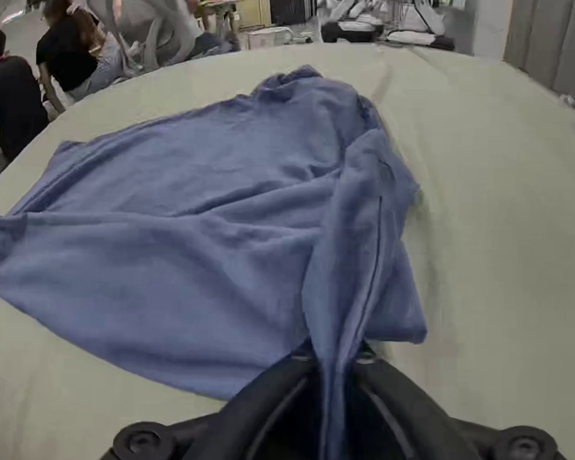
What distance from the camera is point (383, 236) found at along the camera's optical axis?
0.466ft

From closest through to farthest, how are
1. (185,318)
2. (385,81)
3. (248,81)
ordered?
(185,318) < (385,81) < (248,81)

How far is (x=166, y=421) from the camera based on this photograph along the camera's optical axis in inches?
4.65

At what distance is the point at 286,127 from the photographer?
28.0 cm

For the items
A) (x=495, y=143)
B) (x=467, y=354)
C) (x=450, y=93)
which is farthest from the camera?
(x=450, y=93)

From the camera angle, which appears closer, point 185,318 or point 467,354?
point 467,354

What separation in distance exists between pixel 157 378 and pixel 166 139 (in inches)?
12.04

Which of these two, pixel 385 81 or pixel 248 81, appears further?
pixel 248 81

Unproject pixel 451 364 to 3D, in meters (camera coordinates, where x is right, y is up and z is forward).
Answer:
(0.085, -0.075, 0.109)

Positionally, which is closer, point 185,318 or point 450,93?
point 185,318

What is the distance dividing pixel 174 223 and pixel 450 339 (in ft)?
0.61

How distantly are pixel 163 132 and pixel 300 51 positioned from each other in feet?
1.78

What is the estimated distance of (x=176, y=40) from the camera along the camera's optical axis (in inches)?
37.81

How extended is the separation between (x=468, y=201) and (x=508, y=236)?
0.151ft

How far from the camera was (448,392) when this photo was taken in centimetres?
10.0

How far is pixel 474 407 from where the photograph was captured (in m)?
0.09

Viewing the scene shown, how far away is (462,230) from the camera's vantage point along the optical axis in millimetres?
165

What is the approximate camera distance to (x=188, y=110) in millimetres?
406

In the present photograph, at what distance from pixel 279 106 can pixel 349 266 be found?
0.26 meters

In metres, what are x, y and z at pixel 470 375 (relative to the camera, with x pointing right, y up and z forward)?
(0.094, -0.081, 0.102)

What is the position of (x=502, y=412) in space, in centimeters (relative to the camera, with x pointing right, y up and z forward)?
(10.7, -10.1, 8.2)

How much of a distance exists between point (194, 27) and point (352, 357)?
147.7 centimetres

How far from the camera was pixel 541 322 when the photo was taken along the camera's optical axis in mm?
104
